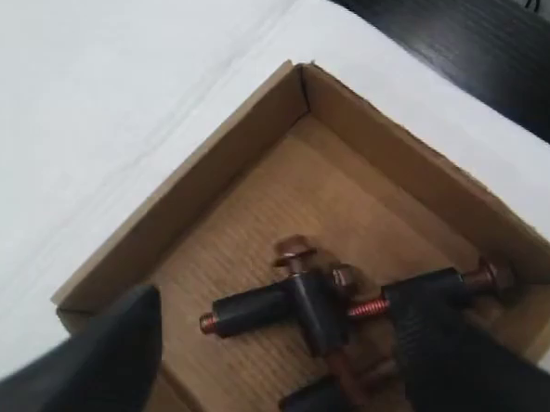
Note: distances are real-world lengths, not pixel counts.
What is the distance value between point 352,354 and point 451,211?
81 mm

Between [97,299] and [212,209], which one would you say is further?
[212,209]

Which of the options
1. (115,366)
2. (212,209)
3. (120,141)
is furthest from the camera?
(120,141)

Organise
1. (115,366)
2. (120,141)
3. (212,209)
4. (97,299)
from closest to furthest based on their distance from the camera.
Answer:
(115,366), (97,299), (212,209), (120,141)

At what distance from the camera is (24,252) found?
0.255 metres

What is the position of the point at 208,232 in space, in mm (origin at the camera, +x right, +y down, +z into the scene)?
(-35, 14, 240)

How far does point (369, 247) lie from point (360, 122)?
6.2cm

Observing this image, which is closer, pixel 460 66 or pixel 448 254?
pixel 448 254

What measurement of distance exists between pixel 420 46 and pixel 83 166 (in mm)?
204

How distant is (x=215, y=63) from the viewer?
10.61 inches

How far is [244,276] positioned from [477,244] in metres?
0.114

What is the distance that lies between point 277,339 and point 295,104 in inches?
4.66

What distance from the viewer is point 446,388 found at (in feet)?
0.304

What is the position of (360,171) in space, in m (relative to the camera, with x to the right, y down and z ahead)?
(0.045, -0.018, 0.239)

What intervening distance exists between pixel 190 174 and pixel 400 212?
10.6 centimetres

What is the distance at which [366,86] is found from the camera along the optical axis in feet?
0.826

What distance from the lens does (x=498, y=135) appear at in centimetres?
23.7

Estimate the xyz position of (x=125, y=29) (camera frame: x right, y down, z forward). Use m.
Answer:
(-0.093, -0.110, 0.284)

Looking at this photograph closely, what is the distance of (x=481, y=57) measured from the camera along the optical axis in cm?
25.0

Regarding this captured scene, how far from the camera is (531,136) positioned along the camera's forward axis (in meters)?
0.235

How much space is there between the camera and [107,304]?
223 millimetres

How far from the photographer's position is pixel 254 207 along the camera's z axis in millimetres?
241
